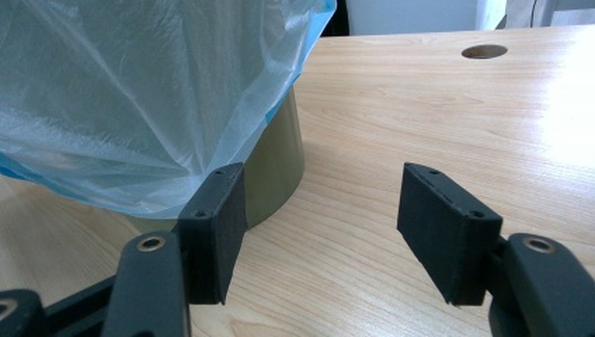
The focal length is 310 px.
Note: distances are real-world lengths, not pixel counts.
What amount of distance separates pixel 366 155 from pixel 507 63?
0.712ft

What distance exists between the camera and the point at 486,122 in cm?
26.3

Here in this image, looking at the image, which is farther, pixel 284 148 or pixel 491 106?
pixel 491 106

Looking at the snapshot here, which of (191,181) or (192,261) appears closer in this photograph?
(192,261)

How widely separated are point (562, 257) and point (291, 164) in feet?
0.613

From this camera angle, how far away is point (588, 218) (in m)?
0.171

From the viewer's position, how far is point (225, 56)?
0.517ft

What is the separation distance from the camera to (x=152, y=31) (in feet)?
0.453

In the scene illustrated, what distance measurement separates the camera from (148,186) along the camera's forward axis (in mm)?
175

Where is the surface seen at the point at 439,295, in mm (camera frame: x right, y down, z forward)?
(74, 66, 157)

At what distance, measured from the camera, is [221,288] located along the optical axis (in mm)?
79

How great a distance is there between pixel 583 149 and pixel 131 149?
294 millimetres

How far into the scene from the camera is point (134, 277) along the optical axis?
62 millimetres

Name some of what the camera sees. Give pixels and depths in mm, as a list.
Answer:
- bin (277,169): 224 mm

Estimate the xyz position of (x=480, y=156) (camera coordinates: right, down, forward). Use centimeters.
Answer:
(14.0, -0.9, 23.1)

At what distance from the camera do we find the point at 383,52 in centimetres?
45.8

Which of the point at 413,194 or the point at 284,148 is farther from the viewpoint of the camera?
the point at 284,148

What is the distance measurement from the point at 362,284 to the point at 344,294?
1.2 centimetres
